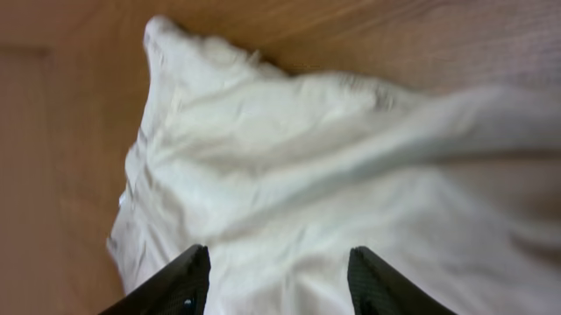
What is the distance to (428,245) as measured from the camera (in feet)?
0.613

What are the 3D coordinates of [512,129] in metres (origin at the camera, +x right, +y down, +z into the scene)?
(0.128, -0.015, 0.154)

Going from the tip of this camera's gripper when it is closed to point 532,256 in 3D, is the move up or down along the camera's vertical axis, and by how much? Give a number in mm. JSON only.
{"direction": "down", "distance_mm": 20}

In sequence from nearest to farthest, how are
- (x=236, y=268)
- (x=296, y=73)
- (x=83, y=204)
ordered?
(x=296, y=73), (x=236, y=268), (x=83, y=204)

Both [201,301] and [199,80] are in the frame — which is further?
[199,80]

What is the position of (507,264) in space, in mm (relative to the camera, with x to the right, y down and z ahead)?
(131, 62, 161)

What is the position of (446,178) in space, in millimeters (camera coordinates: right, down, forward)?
(105, 14, 177)

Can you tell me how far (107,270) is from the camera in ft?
1.951

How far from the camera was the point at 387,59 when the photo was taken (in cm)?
19.3

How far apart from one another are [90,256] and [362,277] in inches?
30.17

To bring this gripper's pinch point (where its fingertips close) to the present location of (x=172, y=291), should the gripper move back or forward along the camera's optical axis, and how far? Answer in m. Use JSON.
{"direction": "back", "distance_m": 0.029}

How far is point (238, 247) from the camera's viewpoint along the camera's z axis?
0.311m

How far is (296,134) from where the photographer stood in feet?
0.812

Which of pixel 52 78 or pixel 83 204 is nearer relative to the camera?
pixel 83 204

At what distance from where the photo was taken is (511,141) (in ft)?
0.508

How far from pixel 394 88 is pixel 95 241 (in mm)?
696

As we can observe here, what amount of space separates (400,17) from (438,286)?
0.179 metres

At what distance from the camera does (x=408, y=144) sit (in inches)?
7.45

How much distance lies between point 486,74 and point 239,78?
204 mm

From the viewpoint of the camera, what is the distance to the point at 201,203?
34.9 cm

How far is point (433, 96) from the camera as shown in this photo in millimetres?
177

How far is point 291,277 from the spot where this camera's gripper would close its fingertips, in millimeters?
189

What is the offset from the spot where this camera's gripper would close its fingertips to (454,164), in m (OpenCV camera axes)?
(0.108, -0.029, 0.078)

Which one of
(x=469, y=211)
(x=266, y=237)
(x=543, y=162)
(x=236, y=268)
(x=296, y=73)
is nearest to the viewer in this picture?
(x=543, y=162)

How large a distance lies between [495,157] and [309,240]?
150 millimetres

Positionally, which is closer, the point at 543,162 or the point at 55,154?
the point at 543,162

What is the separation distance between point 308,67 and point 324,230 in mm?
136
